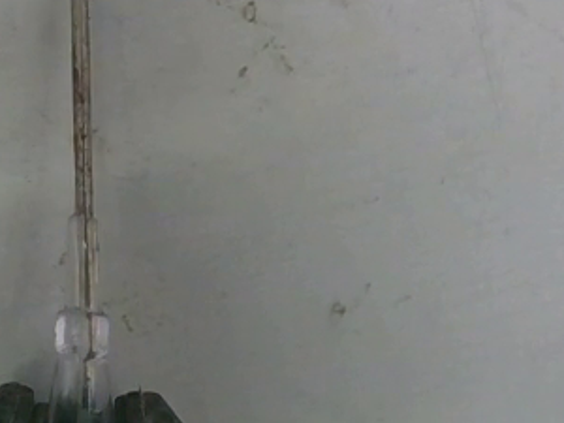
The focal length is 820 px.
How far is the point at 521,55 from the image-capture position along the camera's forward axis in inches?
6.73

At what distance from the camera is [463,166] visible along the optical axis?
171 millimetres

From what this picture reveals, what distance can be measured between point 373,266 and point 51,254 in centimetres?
6.4

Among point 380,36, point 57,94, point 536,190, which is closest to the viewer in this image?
point 57,94

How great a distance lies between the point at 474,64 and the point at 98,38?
0.236 feet

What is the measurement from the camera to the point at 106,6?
13.6 centimetres

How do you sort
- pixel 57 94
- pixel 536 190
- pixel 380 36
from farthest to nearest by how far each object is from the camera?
pixel 536 190 → pixel 380 36 → pixel 57 94

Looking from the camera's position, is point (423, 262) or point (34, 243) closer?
point (34, 243)

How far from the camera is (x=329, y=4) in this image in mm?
153

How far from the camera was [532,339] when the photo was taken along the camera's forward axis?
18.7cm

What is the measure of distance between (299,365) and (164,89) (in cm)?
6.1

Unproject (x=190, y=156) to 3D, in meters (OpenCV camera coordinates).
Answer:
(-0.016, -0.010, 0.147)

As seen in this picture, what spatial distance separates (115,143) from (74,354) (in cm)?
3.9

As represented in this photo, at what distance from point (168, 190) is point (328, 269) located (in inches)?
1.44

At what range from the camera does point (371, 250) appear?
0.546ft

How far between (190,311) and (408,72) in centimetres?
5.9

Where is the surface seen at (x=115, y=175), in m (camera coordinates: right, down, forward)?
(-0.029, -0.006, 0.142)

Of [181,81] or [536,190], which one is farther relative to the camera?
[536,190]

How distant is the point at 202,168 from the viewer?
5.85 inches

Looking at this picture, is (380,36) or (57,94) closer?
(57,94)

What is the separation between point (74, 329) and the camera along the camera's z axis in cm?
14.4

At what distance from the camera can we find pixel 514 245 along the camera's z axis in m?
0.180

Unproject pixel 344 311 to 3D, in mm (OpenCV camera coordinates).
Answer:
(12, 20, 167)
